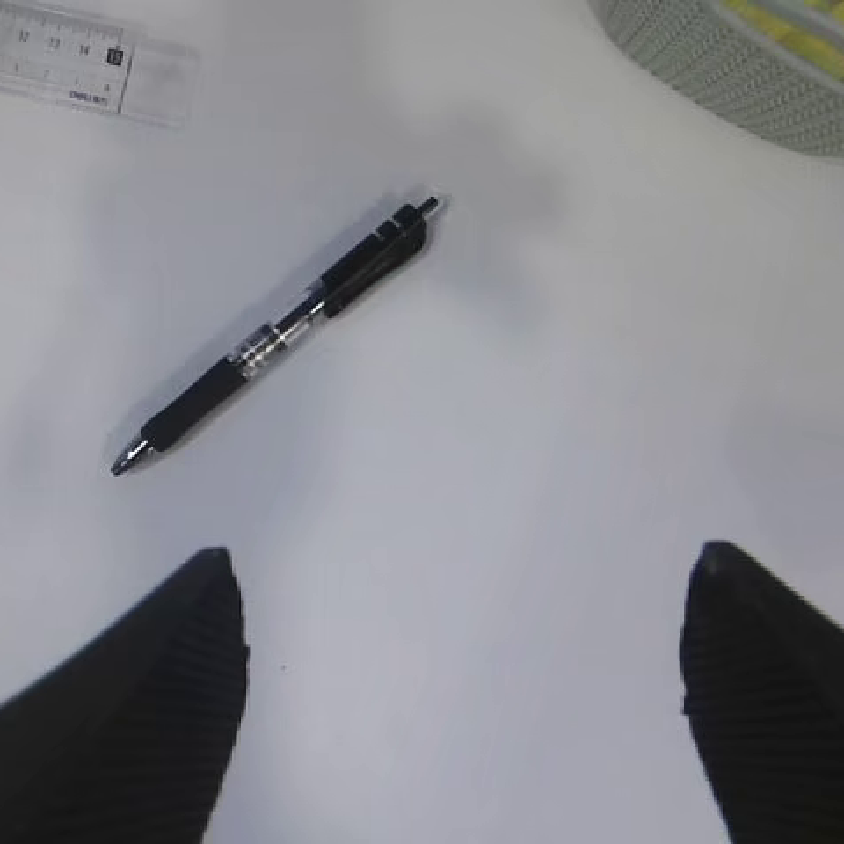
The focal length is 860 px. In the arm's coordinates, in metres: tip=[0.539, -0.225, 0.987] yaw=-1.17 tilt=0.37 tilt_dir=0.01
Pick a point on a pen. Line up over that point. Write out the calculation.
Pen: pixel (282, 333)
Where the gripper would land: (369, 413)
Gap right in the image ≈ -0.031 m
Gap up in the image ≈ 0.029 m
Image right, in the arm's axes = (cos(yaw), sin(yaw)) = (cos(-1.17), sin(-1.17)) = (0.390, -0.921)
Image up, in the arm's axes = (-sin(yaw), cos(yaw)) = (0.921, 0.390)
Move = gap right × image right + gap up × image up = -0.031 × (0.390, -0.921) + 0.029 × (0.921, 0.390) = (0.015, 0.040) m
Target = tip + move = (0.539, -0.225) + (0.015, 0.040) = (0.554, -0.185) m
Distance to move = √(0.015² + 0.040²) = 0.043 m
Lined up to begin with (within 0.02 m)? 0.043 ≥ 0.02, so no
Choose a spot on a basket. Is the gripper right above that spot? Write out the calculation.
Basket: pixel (748, 90)
Where the gripper would land: (369, 413)
Gap right in the image ≈ 0.127 m
Gap up in the image ≈ 0.111 m
Image right, in the arm's axes = (cos(yaw), sin(yaw)) = (cos(-1.17), sin(-1.17)) = (0.390, -0.921)
Image up, in the arm's axes = (-sin(yaw), cos(yaw)) = (0.921, 0.390)
Move = gap right × image right + gap up × image up = 0.127 × (0.390, -0.921) + 0.111 × (0.921, 0.390) = (0.152, -0.074) m
Target = tip + move = (0.539, -0.225) + (0.152, -0.074) = (0.691, -0.299) m
Distance to move = √(0.152² + (-0.074)²) = 0.169 m
Lined up (within 0.02 m)? 0.169 ≥ 0.02, so no
